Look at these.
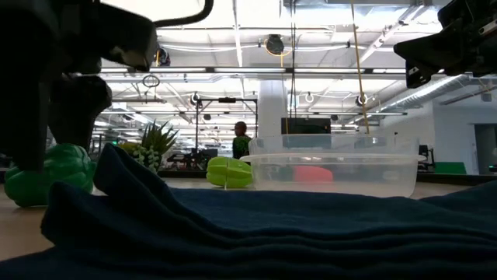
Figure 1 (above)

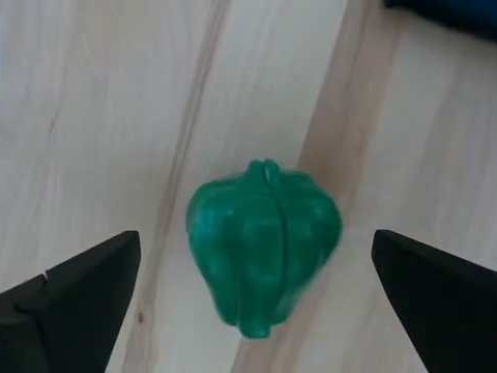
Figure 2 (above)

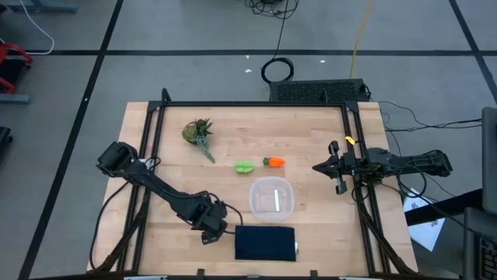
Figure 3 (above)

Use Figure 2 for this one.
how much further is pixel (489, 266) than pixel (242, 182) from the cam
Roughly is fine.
3 centimetres

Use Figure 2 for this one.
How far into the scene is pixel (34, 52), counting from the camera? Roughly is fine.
12 centimetres

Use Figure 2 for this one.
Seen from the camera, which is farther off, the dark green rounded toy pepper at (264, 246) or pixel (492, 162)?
pixel (492, 162)

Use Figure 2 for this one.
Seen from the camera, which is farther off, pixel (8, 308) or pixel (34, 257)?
pixel (34, 257)

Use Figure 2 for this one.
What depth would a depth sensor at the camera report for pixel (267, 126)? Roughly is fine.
13 centimetres

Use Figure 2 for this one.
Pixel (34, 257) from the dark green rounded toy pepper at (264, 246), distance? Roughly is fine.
10 centimetres

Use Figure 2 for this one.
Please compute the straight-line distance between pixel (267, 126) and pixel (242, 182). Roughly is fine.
3 centimetres

